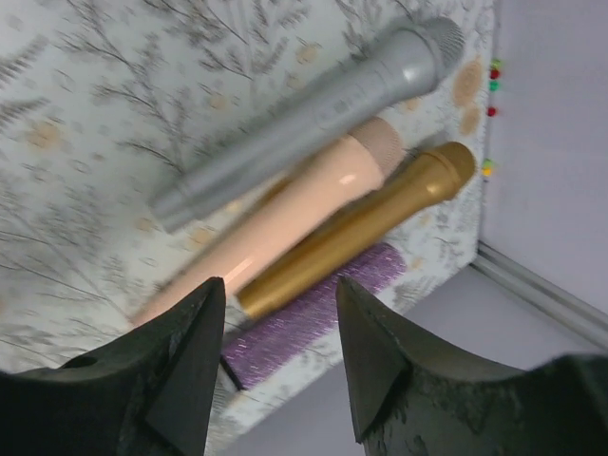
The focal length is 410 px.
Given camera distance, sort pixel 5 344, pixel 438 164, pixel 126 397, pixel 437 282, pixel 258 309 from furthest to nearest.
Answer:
pixel 437 282
pixel 438 164
pixel 258 309
pixel 5 344
pixel 126 397

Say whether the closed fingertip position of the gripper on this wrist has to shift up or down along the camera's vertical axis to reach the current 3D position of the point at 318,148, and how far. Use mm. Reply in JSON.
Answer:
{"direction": "up", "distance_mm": 71}

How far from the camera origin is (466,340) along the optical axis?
0.497 meters

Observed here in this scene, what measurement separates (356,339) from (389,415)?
3.2 centimetres

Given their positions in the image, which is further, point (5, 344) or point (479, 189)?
point (479, 189)

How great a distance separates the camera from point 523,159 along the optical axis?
43.5 cm

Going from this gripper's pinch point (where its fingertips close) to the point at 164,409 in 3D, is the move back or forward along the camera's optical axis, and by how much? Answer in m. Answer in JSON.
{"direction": "back", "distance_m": 0.076}

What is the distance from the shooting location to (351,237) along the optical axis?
33.6 cm

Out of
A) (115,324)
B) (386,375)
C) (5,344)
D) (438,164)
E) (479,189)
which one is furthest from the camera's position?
(479,189)

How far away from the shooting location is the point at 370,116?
0.891 ft

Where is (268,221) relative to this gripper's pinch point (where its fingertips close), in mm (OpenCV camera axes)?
(-16, -24, 134)

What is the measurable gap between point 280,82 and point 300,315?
18.9 cm

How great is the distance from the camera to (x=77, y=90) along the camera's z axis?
0.201 m

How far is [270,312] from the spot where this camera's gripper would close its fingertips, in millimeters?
212

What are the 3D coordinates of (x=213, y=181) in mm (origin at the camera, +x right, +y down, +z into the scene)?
(-54, -27, 241)

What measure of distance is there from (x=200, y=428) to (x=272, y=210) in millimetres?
192

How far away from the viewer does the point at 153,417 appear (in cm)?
6.6

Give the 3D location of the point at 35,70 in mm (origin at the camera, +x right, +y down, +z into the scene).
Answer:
(-127, -75, 187)

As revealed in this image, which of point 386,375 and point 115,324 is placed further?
point 115,324

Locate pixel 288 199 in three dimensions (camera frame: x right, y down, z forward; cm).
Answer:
(-1.1, -1.9, 28.5)

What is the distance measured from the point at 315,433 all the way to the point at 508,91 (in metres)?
0.407

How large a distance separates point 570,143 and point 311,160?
0.837ft

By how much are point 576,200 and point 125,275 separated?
41.4cm

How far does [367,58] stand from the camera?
0.277 metres

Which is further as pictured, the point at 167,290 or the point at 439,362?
the point at 167,290

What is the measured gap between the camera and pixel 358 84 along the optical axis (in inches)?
10.32

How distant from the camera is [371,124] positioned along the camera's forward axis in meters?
0.285
